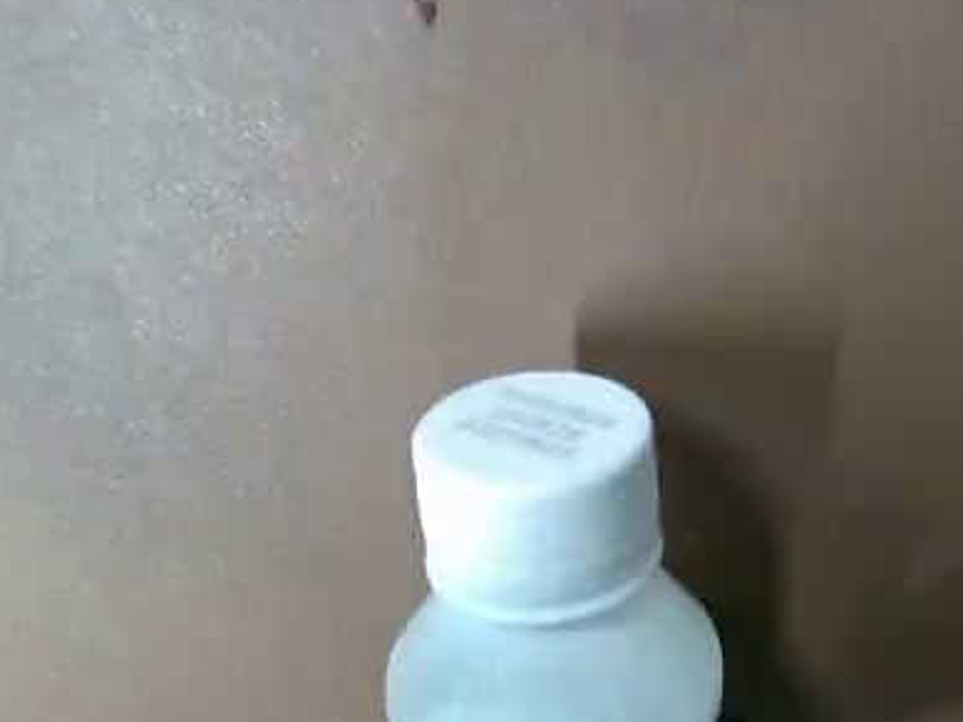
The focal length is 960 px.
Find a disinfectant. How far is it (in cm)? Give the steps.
Position in the image: (557, 673)
Edge pixels: (388, 693), (721, 693)
Size in pixels = 721 - 388 = 333 px
Physical size ≈ 4.1 cm
Depth = focal length * physical size / size in pixels = 960 * 4.1 / 333 = 11.8 cm
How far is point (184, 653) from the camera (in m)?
0.18
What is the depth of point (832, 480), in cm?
13.4
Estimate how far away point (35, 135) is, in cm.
13.1
